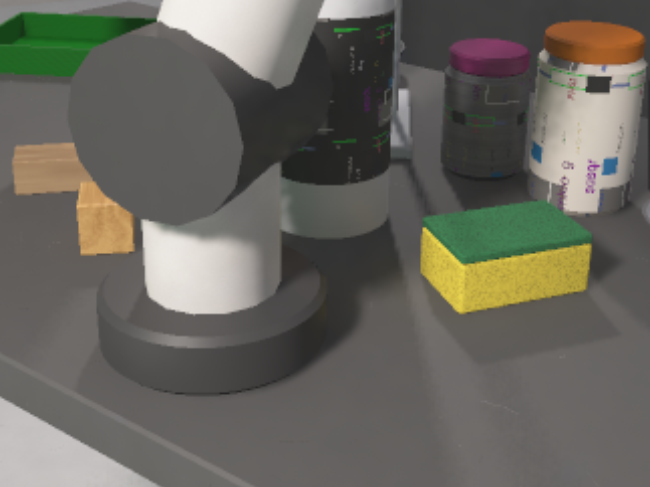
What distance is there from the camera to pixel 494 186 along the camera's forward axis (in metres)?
0.80

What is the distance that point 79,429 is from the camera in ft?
1.82

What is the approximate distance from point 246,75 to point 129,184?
0.08 meters

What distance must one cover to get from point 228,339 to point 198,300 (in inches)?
1.18

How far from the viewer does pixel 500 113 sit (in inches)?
30.63

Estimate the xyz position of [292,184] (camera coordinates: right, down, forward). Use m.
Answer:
(-0.022, -0.041, 0.704)

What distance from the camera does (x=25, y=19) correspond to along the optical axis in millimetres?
1164

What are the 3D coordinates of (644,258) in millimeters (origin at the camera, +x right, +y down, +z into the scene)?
(218, 11, 688)

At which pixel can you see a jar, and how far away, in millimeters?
(485, 109), 777 millimeters

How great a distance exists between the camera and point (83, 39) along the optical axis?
1.16m

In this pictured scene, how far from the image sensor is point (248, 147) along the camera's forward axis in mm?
484

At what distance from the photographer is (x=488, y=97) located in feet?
2.53

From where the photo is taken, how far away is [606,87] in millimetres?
699
